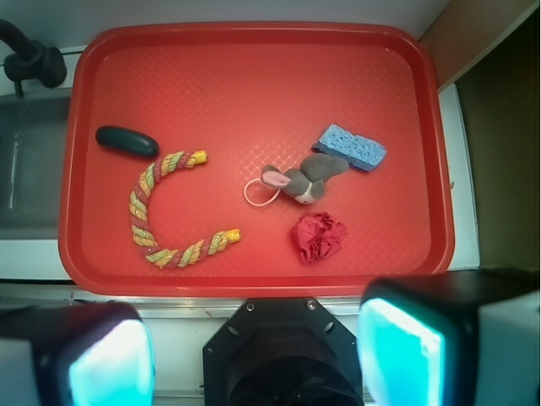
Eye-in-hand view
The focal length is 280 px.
Prompt: Ignoring horizontal offset, is the plastic pickle down or up from the red tray seen at x=254, y=68 in the frame?
Response: down

Prompt: Taking the blue sponge as the fixed target, in which direction, right or left, must the plastic pickle travel within the frame?
Response: right

Prompt: The blue sponge remains still. In the picture, must the dark faucet travel down or up to get to it?
Response: down

